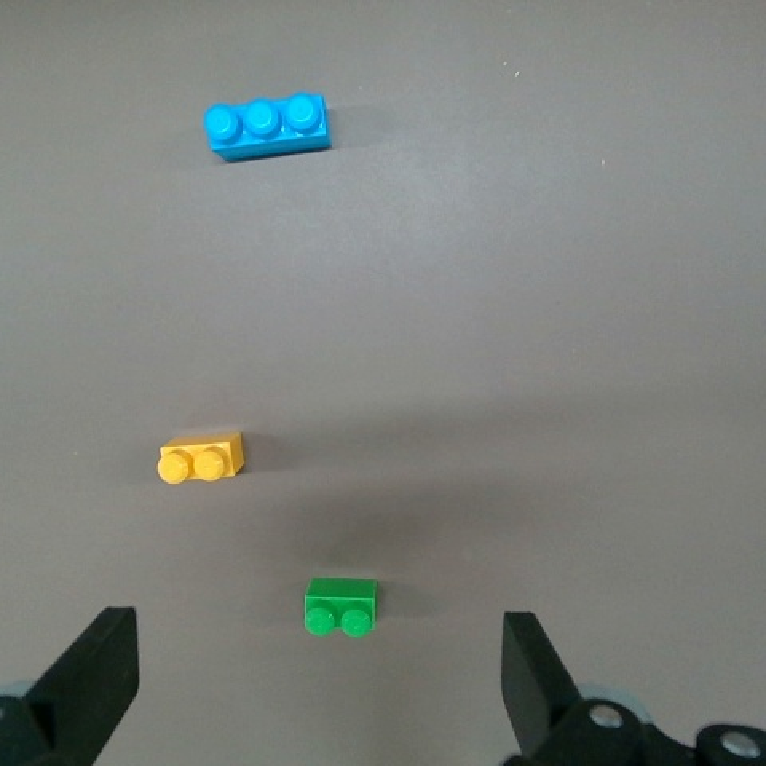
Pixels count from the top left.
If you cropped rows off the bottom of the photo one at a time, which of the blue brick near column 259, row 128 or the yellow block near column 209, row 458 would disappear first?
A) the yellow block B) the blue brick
A
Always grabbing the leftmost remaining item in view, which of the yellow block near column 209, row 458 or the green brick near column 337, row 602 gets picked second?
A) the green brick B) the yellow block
A
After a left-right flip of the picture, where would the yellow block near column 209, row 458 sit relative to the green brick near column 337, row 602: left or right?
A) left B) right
B
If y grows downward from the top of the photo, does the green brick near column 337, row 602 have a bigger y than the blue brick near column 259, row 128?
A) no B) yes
B
